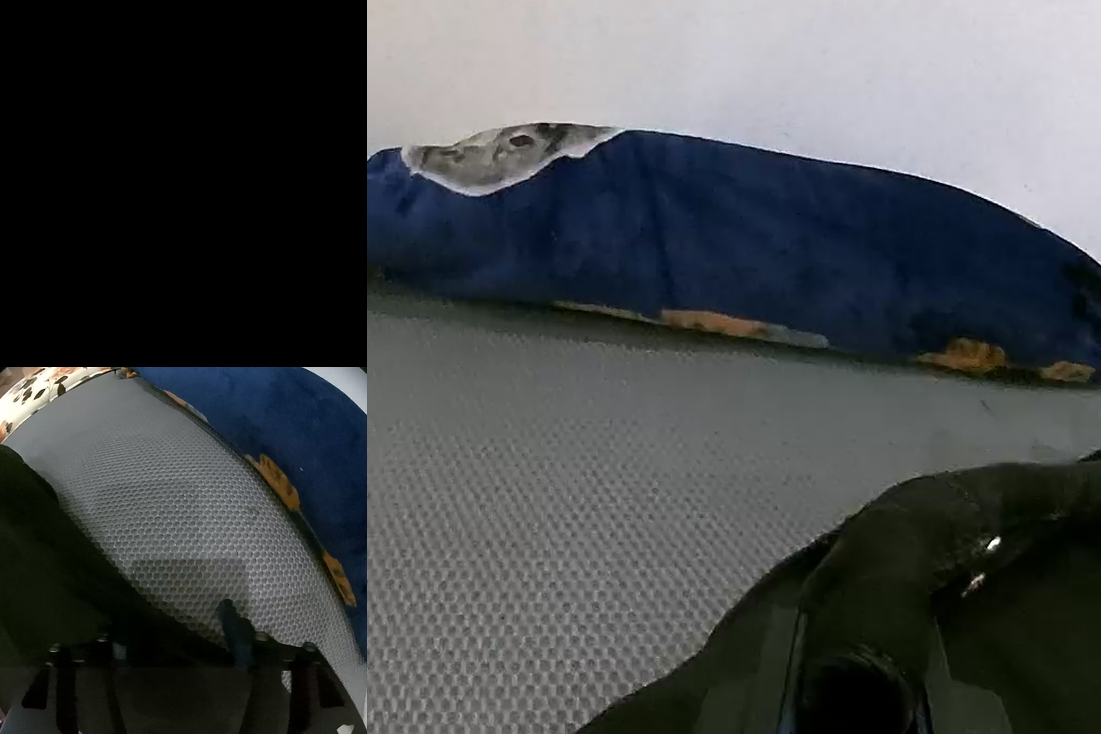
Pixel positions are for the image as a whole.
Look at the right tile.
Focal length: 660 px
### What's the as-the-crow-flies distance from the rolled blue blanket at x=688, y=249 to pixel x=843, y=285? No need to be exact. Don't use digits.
One hundred millimetres

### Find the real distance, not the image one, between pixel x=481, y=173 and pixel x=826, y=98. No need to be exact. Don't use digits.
Two hundred thirty-seven millimetres

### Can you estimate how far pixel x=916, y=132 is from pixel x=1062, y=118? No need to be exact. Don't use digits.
One hundred twenty-five millimetres

